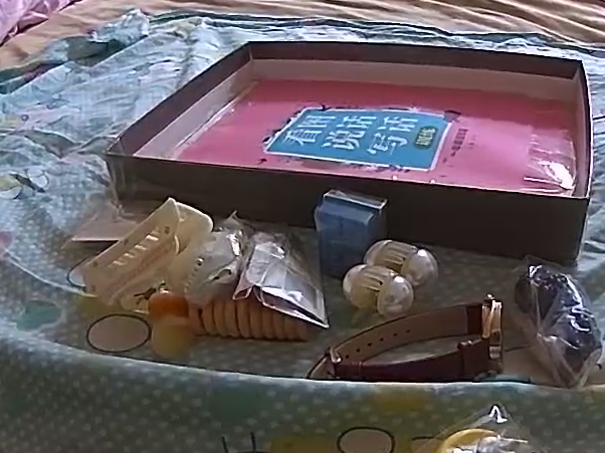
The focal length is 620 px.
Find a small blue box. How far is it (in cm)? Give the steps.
Pixel: (351, 222)
Edge pixels: (317, 233), (385, 235)
Apparent size = √((385 - 317)² + (235 - 233)²) = 68 px
True size ≈ 3.5 cm
Distance from the camera = focal length · true size / apparent size = 620 · 3.5 / 68 = 31.9 cm
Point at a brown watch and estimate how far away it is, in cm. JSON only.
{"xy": [479, 354], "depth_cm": 25.5}
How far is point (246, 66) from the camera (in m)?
0.532
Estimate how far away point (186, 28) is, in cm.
70.4
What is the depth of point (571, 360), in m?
0.240
